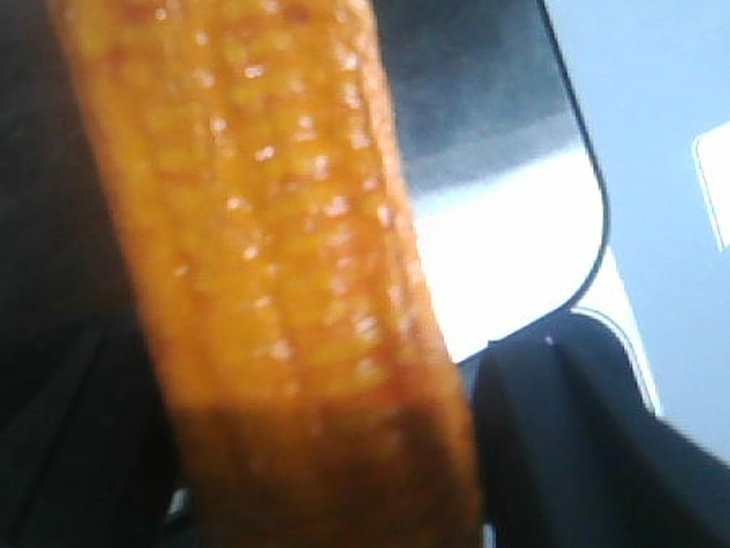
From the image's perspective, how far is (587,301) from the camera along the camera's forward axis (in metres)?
0.18

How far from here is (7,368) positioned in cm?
12.0

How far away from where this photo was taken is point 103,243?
0.12 metres

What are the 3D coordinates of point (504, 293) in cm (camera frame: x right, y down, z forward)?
(2.7, 0.4, 15.7)

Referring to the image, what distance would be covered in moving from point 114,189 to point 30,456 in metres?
0.03

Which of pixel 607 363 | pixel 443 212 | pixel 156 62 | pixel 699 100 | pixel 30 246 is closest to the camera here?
pixel 156 62

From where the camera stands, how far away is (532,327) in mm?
160

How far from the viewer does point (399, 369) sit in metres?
0.10

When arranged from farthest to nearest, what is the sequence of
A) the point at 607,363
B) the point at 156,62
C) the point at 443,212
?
1. the point at 607,363
2. the point at 443,212
3. the point at 156,62

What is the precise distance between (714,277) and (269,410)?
0.18 m

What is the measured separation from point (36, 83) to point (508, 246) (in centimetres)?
9.0

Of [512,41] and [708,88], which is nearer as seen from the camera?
[512,41]

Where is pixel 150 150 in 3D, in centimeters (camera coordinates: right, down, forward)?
(-2.4, -1.4, 8.6)

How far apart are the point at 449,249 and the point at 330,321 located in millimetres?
64

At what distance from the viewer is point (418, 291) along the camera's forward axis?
9.6cm

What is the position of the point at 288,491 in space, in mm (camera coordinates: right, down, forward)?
(-9, 25, 93)

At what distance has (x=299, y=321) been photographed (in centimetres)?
9.0

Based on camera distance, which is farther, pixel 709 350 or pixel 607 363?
pixel 709 350

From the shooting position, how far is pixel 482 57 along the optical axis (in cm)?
15.0

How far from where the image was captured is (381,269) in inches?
3.67

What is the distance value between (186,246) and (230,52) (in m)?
0.02

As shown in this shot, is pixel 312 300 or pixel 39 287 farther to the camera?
pixel 39 287

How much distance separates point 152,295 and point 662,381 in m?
0.17
